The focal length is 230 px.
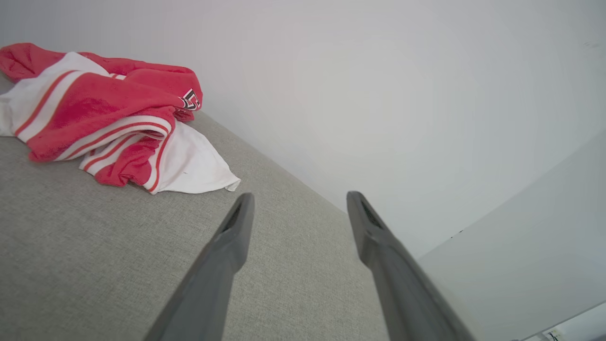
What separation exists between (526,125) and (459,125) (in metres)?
0.20

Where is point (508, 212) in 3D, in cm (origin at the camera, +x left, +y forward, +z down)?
(-68.3, 74.4, 15.7)

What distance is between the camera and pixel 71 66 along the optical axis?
228 millimetres

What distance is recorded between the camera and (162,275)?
0.19 metres

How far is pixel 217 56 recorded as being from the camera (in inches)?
19.76

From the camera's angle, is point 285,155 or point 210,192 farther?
point 285,155

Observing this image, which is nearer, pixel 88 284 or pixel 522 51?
pixel 88 284

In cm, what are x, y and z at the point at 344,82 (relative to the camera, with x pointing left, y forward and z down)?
(-9.9, 53.8, -19.2)

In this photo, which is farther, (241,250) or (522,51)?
(522,51)

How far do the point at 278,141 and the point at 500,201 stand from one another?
28.67 inches

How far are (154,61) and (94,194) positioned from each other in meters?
0.42

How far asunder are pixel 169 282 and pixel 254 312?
0.08 meters

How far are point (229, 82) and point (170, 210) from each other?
0.38 meters

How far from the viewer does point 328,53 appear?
1.664 feet

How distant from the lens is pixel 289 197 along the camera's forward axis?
38.6 centimetres

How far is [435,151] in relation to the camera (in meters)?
0.63

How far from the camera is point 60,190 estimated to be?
0.611 feet

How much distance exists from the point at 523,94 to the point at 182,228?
79.7 cm

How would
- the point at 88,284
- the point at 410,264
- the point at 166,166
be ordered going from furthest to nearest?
the point at 166,166 > the point at 88,284 > the point at 410,264

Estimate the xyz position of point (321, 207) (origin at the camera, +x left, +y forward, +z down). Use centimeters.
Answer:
(-3.7, 43.7, 8.0)

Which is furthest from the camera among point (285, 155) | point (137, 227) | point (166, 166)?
point (285, 155)

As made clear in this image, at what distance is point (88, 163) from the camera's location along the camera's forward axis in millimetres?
208

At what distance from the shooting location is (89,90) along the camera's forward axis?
0.20 metres
